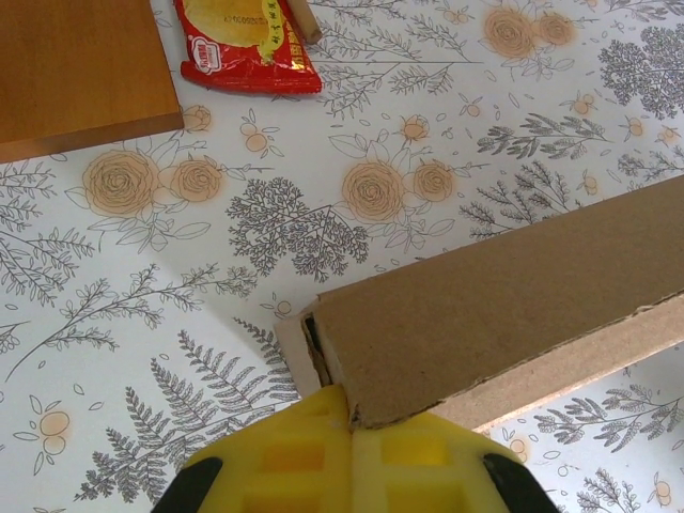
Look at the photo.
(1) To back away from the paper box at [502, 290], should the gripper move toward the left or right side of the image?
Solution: Left.
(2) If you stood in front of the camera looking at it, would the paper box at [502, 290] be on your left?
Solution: Yes.
